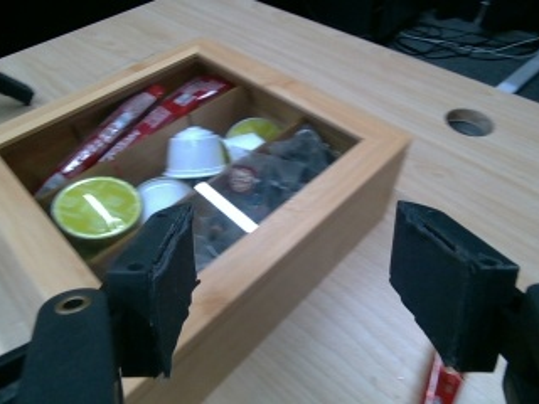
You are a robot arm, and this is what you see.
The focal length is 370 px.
the lid near (96,206) width = 53 mm
